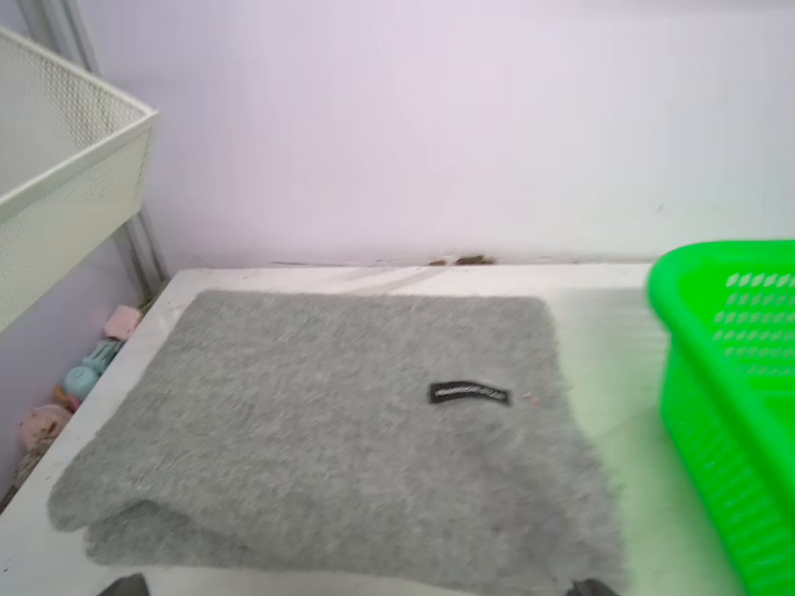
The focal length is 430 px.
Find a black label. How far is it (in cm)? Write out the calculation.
Position in the image: (444, 391)
Endpoints: (429, 391), (509, 394)
Size in the image = √((509 - 429)² + (394 - 391)²) = 80 px
Actual size ≈ 5.5 cm
Distance from the camera = focal length · actual size / size in the image = 430 · 5.5 / 80 = 29.6 cm
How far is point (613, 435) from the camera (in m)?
0.285
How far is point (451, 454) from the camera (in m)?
0.263
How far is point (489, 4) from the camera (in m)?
0.350
